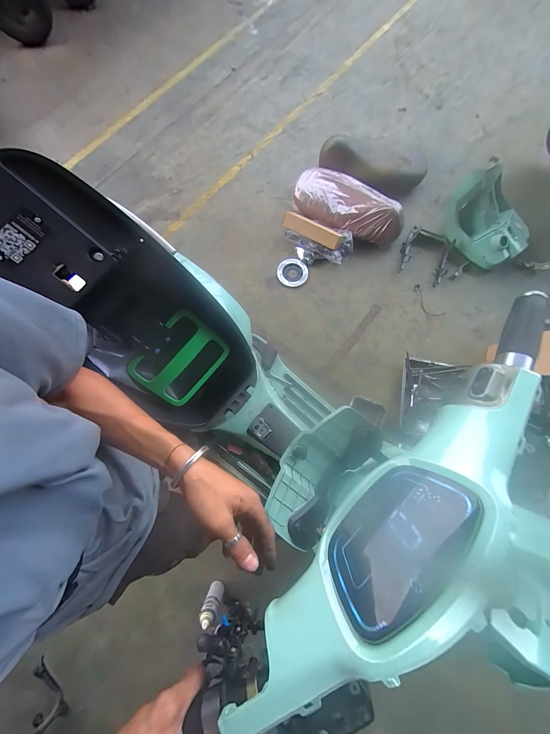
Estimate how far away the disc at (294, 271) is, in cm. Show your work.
Endpoints: (276, 273), (308, 273)
True size: about 17.8 cm
Size in pixels = 308 - 276 = 32 px
Focal length: about 260 px
Depth = focal length * true size / size in pixels = 260 * 17.8 / 32 = 144.6 cm
